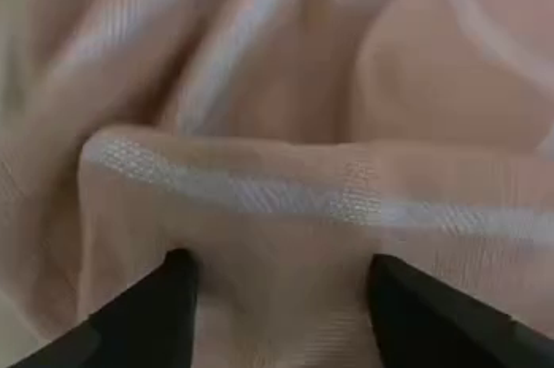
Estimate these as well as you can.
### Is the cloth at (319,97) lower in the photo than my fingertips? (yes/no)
no

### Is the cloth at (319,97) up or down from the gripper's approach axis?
up

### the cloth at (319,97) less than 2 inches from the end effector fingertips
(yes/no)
no

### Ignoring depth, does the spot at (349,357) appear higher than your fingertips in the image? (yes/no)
no

